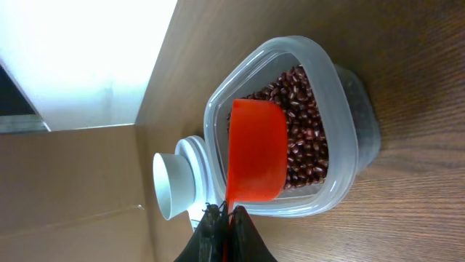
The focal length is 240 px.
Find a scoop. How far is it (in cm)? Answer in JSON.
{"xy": [257, 169], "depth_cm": 9.3}
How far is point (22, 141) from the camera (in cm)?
101.3
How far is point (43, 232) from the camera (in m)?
0.952
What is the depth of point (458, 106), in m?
0.133
